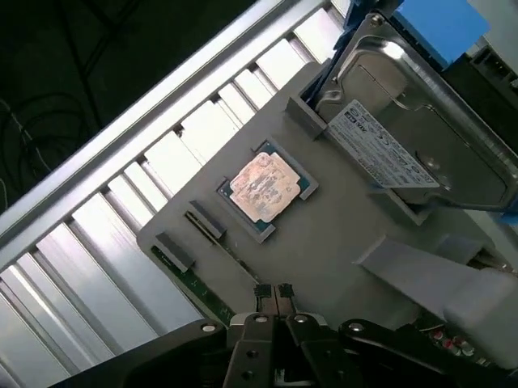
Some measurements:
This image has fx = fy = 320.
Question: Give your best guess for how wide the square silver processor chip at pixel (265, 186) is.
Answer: Approx. 4.9 cm.

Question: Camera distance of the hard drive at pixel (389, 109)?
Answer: Approx. 14.0 cm.

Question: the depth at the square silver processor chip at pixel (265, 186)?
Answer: Approx. 24.1 cm.

